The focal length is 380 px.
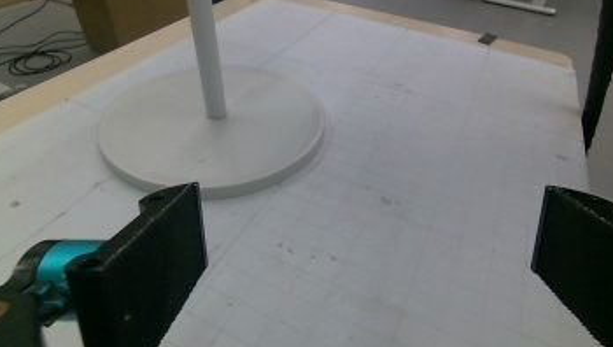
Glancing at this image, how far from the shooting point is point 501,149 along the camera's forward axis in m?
0.369

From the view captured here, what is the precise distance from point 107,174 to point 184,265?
0.273 m

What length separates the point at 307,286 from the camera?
24.9 centimetres

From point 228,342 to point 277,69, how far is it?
0.340 m

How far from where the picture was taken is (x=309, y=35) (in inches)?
21.98

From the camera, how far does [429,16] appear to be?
8.276 feet

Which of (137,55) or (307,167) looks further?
(137,55)

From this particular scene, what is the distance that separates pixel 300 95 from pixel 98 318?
0.364 metres

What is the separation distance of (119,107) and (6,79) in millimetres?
1646

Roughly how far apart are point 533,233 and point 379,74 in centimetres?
27.2

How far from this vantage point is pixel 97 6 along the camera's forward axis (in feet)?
5.464

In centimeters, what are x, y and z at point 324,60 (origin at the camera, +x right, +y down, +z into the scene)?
(2.5, -14.7, 50.0)

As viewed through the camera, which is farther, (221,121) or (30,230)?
(221,121)

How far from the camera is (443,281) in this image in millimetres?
254

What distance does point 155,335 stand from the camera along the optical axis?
0.250 feet

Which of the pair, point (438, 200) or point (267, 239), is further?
point (438, 200)

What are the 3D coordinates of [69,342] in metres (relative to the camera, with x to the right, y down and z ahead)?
(-0.133, 0.095, 0.219)

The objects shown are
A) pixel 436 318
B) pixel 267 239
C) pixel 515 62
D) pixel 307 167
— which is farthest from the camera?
pixel 515 62

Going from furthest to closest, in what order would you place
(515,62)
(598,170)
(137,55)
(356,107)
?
(598,170) > (515,62) > (137,55) > (356,107)

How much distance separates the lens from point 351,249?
10.72 inches

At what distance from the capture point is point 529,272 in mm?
261

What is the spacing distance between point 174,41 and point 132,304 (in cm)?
51.7

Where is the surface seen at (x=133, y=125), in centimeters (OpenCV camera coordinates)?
(-15.7, -4.4, 35.8)
